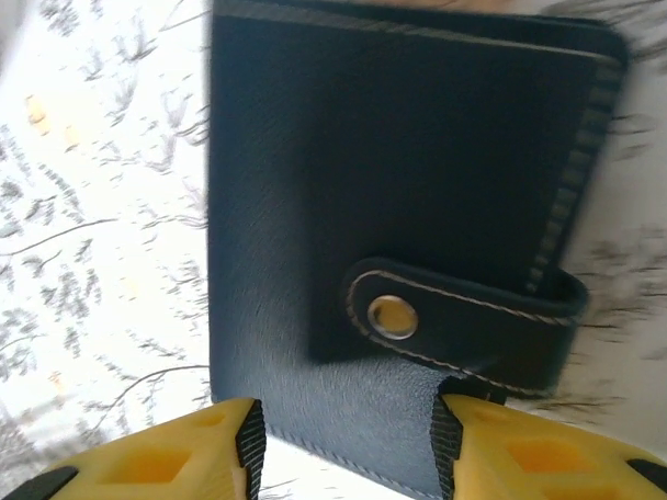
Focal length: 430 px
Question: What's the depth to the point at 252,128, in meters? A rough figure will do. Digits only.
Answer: 0.09

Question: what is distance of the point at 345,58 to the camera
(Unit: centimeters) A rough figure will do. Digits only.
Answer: 7

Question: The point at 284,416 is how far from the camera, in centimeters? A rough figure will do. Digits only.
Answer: 11

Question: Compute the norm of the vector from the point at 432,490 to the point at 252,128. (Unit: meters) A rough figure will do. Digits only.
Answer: 0.09

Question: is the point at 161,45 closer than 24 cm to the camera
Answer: yes

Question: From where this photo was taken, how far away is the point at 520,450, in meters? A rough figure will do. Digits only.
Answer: 0.07

